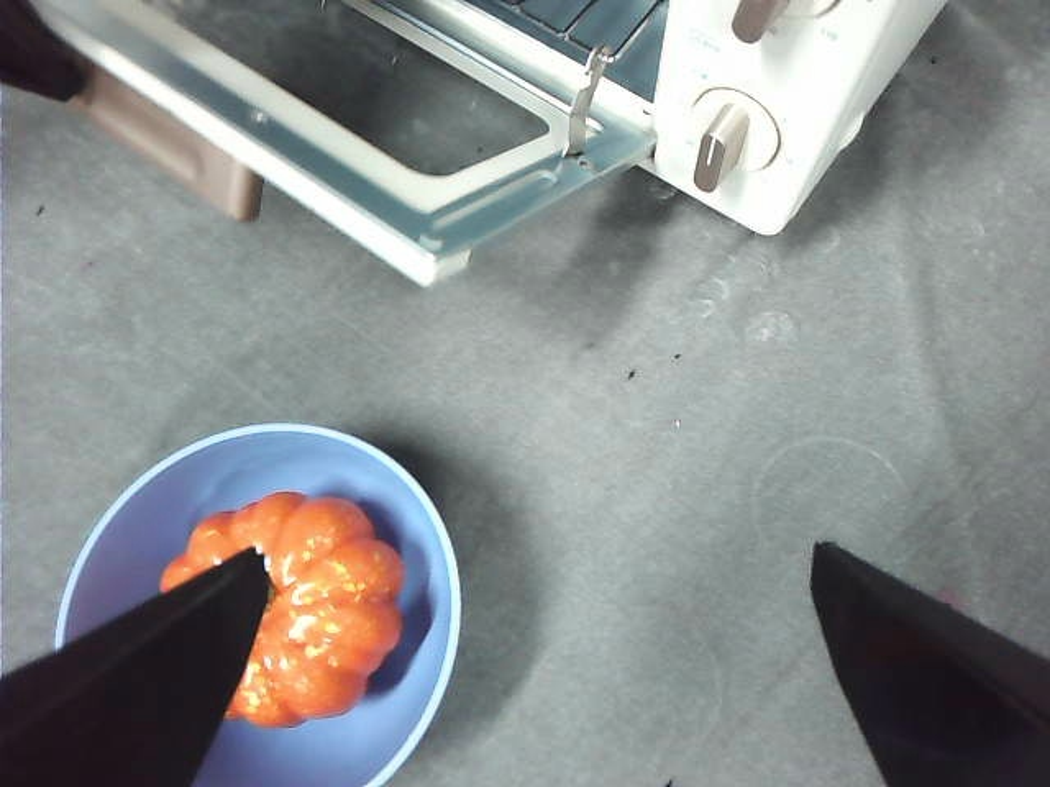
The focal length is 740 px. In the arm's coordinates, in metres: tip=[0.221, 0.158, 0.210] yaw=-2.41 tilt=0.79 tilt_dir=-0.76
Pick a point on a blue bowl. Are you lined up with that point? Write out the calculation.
Blue bowl: at (351, 750)
Going straight down, the gripper lands at: (571, 656)
Error right in the picture ≈ -0.077 m
Error up in the picture ≈ -0.034 m
Picture right, in the arm's axes = (cos(yaw), sin(yaw)) = (cos(-2.41), sin(-2.41)) = (-0.744, -0.668)
Picture up, in the arm's axes = (-sin(yaw), cos(yaw)) = (0.668, -0.744)
Move = error right × picture right + error up × picture up = -0.077 × (-0.744, -0.668) + (-0.034) × (0.668, -0.744) = (0.035, 0.077) m
New position = tip + move = (0.221, 0.158) + (0.035, 0.077) = (0.256, 0.235) m
Length of the move = √(0.035² + 0.077²) = 0.085 m
Lined up (within 0.02 m)? 0.085 ≥ 0.02, so no
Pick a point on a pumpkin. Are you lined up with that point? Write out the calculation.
Pumpkin: at (330, 627)
Going straight down, the gripper lands at: (571, 656)
Error right in the picture ≈ -0.078 m
Error up in the picture ≈ 0.004 m
Picture right, in the arm's axes = (cos(yaw), sin(yaw)) = (cos(-2.41), sin(-2.41)) = (-0.744, -0.668)
Picture up, in the arm's axes = (-sin(yaw), cos(yaw)) = (0.668, -0.744)
Move = error right × picture right + error up × picture up = -0.078 × (-0.744, -0.668) + 0.004 × (0.668, -0.744) = (0.061, 0.049) m
New position = tip + move = (0.221, 0.158) + (0.061, 0.049) = (0.282, 0.207) m
Length of the move = √(0.061² + 0.049²) = 0.078 m
Lined up (within 0.02 m)? 0.078 ≥ 0.02, so no
